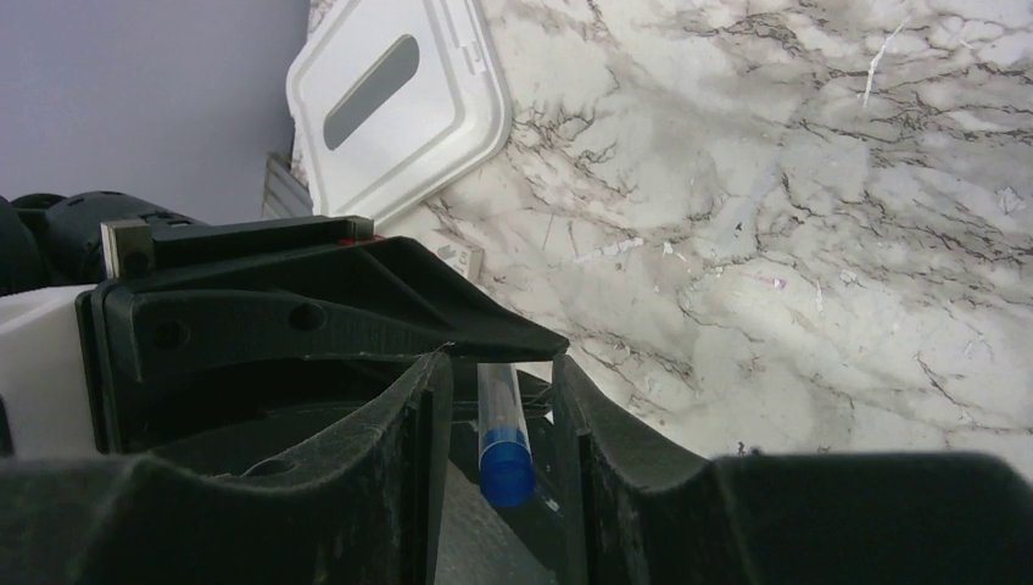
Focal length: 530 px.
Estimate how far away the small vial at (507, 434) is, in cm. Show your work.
Real size ≈ 1.2 cm
Opposite edges: (479, 435), (527, 434)
Size in pixels = √((527 - 479)² + (435 - 434)²) = 48 px
Depth = focal length × real size / size in pixels = 530 × 1.2 / 48 = 13.2 cm
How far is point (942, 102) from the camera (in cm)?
23.3
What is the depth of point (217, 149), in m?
0.624
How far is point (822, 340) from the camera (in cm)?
28.3
